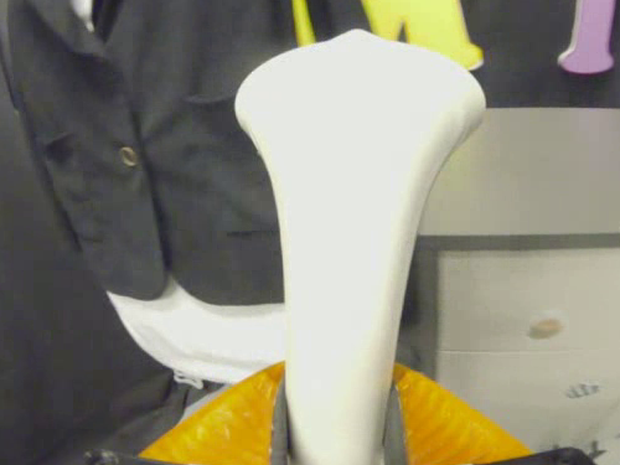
Work out which of point (238, 443) and point (280, 403) is closer to the camera. Use a full sentence. -> When point (238, 443) and point (280, 403) are compared by distance to the camera, the closer is point (238, 443).
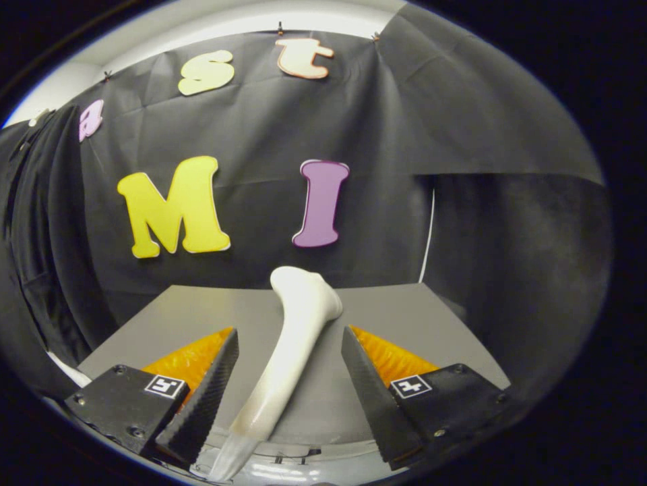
Work out which of the garment steamer @ (295, 338) and the small square black-and-white marker @ (166, 386) is closer to the camera. Use a full sentence. -> When the garment steamer @ (295, 338) and the small square black-and-white marker @ (166, 386) are compared by distance to the camera, the closer is the small square black-and-white marker.
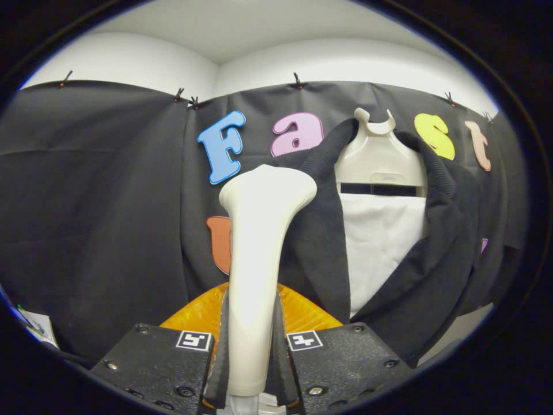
Work out which of point (277, 297) and point (359, 186) is closer to the camera. Use a full sentence. -> When point (277, 297) and point (359, 186) are compared by distance to the camera, the closer is point (277, 297).
